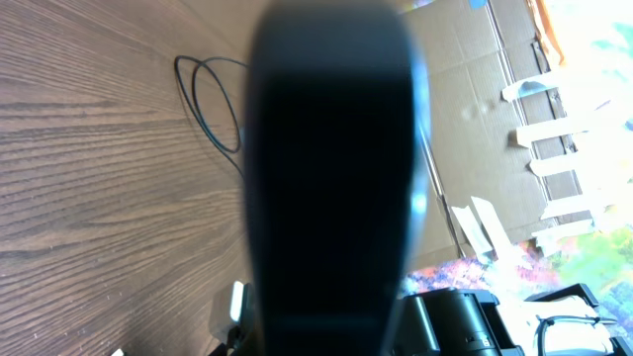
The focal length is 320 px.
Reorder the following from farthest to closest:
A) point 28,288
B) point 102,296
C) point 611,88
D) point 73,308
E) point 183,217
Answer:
point 611,88
point 183,217
point 102,296
point 73,308
point 28,288

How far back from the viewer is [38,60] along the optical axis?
0.269 metres

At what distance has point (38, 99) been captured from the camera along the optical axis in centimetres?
25.7

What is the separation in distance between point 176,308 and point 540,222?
44.65 inches

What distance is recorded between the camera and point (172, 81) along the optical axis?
48.1 centimetres

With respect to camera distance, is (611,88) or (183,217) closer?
(183,217)

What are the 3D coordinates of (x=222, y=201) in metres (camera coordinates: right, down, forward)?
(-0.152, 0.036, 0.511)

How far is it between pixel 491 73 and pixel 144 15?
3.180 feet

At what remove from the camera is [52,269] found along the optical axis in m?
0.226

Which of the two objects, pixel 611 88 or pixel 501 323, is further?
pixel 611 88

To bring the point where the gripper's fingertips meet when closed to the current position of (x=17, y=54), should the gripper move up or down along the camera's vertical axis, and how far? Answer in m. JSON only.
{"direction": "up", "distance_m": 0.132}

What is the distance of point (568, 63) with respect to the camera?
0.979 meters

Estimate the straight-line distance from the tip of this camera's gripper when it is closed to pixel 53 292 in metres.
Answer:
0.227

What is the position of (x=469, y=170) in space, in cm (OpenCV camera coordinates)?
(49.9, -2.7, 105.2)

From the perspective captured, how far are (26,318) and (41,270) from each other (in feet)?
0.103

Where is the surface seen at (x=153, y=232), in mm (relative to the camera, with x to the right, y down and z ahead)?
(-173, 57, 338)

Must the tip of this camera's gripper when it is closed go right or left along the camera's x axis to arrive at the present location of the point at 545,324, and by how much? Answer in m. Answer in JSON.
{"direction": "right", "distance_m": 0.238}

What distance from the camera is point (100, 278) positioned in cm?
26.0

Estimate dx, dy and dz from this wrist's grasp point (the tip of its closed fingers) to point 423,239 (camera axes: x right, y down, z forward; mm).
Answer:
(364, 175, 999)

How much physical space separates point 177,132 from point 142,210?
0.151 meters

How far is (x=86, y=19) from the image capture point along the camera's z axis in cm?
34.2

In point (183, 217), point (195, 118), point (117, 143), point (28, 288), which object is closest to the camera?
point (28, 288)

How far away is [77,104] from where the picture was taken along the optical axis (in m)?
0.294

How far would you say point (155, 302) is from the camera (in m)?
0.309

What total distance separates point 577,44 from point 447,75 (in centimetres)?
39.1

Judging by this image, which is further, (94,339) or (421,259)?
(421,259)

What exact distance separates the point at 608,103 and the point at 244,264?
117.9 cm
